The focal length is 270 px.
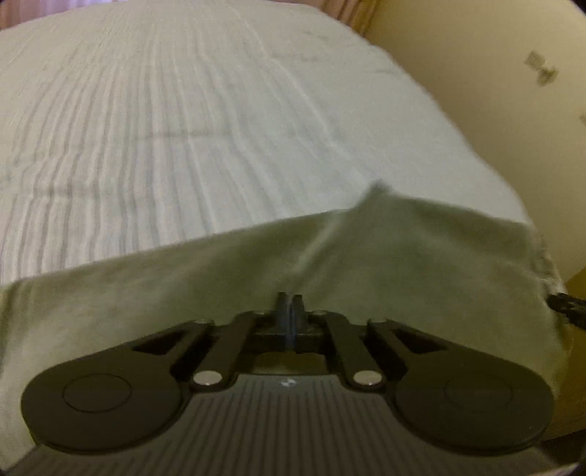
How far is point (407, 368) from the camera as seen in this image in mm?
62

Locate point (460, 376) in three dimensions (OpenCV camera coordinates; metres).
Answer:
(0.042, 0.035, 0.054)

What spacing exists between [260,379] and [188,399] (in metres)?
0.018

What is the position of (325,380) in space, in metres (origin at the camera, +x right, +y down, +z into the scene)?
(0.008, 0.034, 0.061)

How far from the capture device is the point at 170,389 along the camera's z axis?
5.2 centimetres

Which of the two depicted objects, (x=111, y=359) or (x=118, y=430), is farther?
(x=111, y=359)

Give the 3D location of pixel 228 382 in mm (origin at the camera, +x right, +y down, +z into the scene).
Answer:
(-16, 35, 60)

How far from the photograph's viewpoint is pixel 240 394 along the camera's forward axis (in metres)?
0.055

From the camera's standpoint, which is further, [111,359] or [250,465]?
[111,359]

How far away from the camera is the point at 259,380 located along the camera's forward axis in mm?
61

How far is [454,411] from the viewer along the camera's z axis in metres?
0.044

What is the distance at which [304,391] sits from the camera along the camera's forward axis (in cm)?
5.7

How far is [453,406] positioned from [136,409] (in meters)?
0.070

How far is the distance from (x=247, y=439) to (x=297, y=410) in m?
0.013

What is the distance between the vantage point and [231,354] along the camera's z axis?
7.1 centimetres

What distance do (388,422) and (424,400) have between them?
0.010 meters

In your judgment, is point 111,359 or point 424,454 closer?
point 424,454

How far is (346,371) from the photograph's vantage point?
0.063 m

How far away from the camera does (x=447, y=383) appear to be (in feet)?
0.174

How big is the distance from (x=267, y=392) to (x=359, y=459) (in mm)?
27
